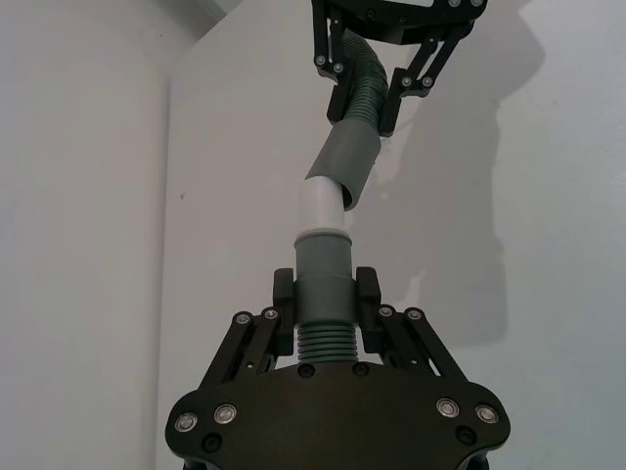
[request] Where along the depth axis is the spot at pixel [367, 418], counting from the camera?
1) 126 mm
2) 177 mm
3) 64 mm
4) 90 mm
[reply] 4)
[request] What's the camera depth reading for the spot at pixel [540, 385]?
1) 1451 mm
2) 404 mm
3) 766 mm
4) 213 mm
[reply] 4)
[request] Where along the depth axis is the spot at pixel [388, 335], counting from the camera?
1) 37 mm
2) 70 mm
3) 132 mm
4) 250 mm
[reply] 3)
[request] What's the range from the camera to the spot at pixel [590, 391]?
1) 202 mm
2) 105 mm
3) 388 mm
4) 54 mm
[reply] 1)
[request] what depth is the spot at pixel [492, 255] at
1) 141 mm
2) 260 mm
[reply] 2)
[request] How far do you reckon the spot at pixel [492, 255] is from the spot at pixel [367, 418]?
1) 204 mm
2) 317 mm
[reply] 1)
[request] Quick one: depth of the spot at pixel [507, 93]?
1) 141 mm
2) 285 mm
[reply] 2)
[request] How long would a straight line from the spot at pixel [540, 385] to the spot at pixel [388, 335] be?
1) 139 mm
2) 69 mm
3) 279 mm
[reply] 1)
